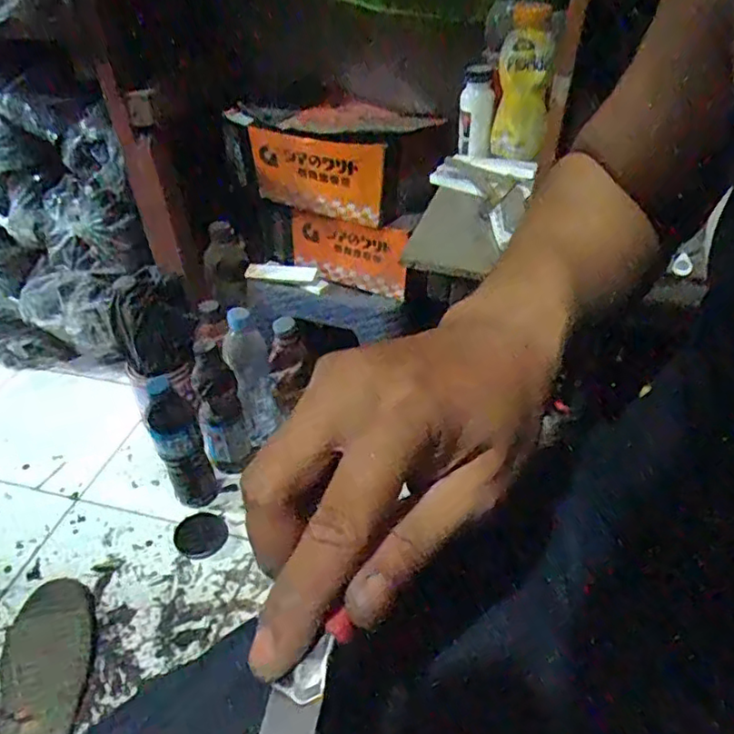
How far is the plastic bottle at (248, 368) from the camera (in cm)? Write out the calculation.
Opposite edges: (229, 309), (271, 434)
Real size ≈ 20.2 cm
Apparent size = √((271 − 229)² + (434 − 309)²) = 132 px
Focal length ≈ 620 px
Depth = focal length × real size ÷ apparent size = 620 × 20.2 ÷ 132 = 94.9 cm
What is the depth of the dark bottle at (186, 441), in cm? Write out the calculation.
Opposite edges: (156, 377), (200, 507)
Real size ≈ 19.2 cm
Apparent size = √((200 − 156)² + (507 − 377)²) = 137 px
Depth = focal length × real size ÷ apparent size = 620 × 19.2 ÷ 137 = 86.9 cm
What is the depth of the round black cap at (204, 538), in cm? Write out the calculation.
Opposite edges: (173, 536), (229, 536)
Real size ≈ 7.9 cm
Apparent size = 229 − 173 = 56 px
Depth = focal length × real size ÷ apparent size = 620 × 7.9 ÷ 56 = 87.5 cm
